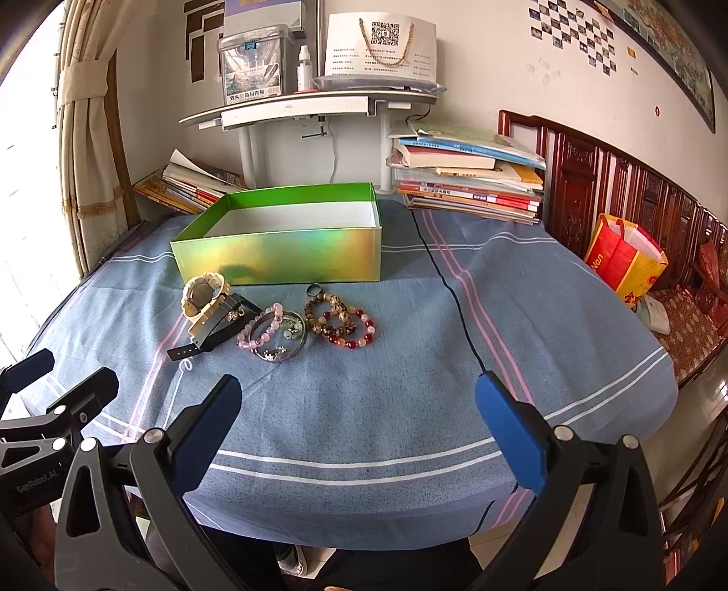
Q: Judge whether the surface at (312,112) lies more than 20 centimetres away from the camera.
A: yes
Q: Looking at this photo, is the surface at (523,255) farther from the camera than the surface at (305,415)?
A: yes
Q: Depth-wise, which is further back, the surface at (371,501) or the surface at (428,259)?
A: That would be the surface at (428,259).
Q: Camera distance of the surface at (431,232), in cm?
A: Maybe 46.5 centimetres.
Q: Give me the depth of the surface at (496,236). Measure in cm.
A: I'd estimate 43.3 centimetres.
